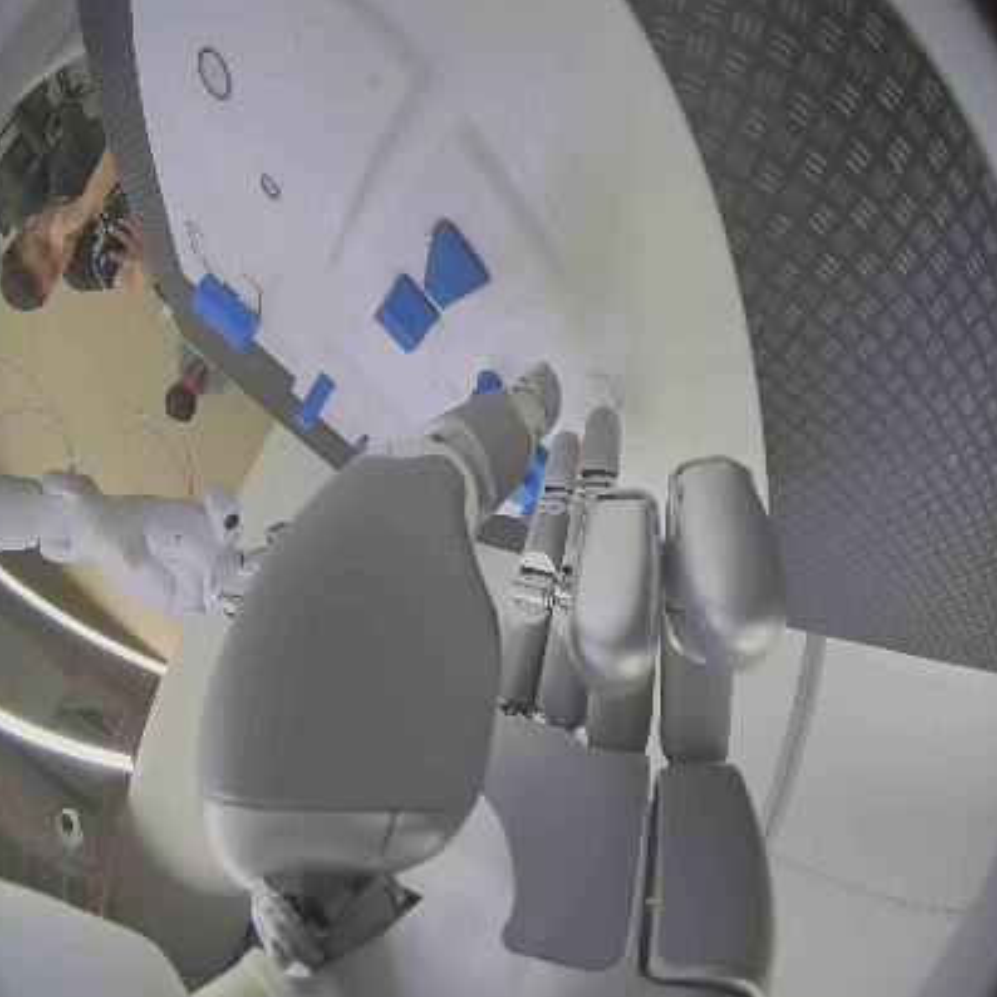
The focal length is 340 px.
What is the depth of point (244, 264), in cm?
16.5
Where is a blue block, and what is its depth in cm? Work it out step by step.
Pixel: (408, 315)
Opposite edges: (390, 297), (426, 333)
Span in the image = sqrt((426 - 390)^2 + (333 - 297)^2) = 51 px
True span ≈ 2.0 cm
Distance from the camera = focal length * true span / span in the image = 340 * 2.0 / 51 = 13.3 cm
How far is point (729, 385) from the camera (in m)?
0.10
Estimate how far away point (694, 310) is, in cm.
8.9
